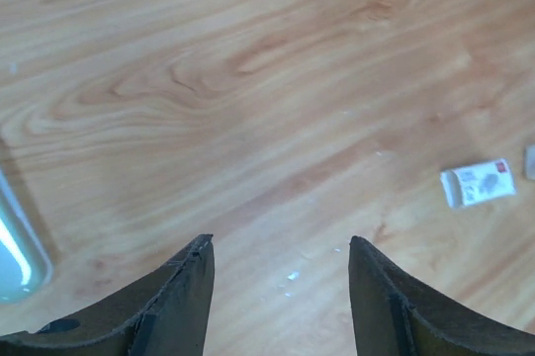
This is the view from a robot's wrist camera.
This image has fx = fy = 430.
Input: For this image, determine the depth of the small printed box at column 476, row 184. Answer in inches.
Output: 13 in
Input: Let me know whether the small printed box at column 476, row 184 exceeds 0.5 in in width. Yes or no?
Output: Yes
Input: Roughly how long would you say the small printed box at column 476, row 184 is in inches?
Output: 2 in
